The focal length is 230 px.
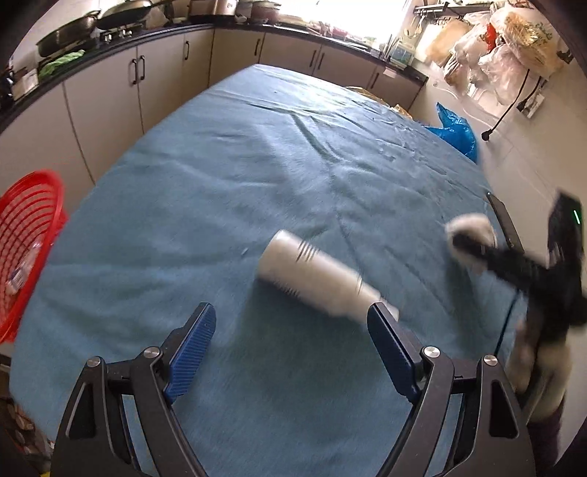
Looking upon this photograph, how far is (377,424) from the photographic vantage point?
0.104 metres

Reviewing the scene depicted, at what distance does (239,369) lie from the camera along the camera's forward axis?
110 millimetres

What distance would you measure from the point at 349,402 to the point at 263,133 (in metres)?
0.271

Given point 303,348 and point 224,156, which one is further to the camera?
point 224,156

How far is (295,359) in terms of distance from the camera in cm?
12.1

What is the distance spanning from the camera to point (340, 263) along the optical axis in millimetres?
169

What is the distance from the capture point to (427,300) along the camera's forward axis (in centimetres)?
17.3

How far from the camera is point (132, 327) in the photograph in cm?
10.2

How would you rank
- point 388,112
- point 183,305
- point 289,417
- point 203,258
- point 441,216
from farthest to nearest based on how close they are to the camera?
point 388,112
point 441,216
point 203,258
point 183,305
point 289,417

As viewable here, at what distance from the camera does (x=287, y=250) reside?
0.431 feet

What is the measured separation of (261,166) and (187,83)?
1391 millimetres

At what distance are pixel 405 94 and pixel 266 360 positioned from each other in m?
1.694

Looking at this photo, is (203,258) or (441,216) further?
(441,216)

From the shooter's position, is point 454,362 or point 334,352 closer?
point 454,362

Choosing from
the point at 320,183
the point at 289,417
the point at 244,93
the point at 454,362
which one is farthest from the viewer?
the point at 244,93

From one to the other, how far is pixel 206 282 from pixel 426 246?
0.699 ft

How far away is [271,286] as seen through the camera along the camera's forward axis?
0.144 meters

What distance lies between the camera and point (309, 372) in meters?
0.119

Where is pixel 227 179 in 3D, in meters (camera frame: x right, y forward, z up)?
(-0.058, 0.186, 0.052)

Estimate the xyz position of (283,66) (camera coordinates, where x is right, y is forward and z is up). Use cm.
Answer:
(-6.7, 118.5, 114.4)

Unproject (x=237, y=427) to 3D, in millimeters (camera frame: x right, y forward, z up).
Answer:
(-31, 89, -104)

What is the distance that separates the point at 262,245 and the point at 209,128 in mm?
164

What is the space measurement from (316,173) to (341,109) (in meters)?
0.228
